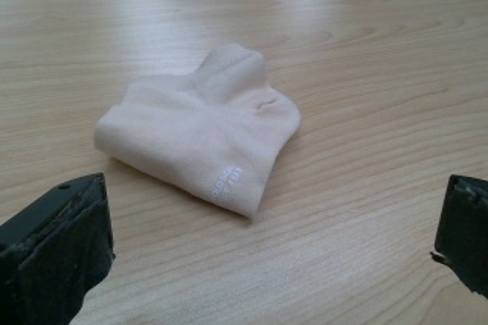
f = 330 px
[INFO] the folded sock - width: 8.4 centimetres.
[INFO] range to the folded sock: 15.7 centimetres.
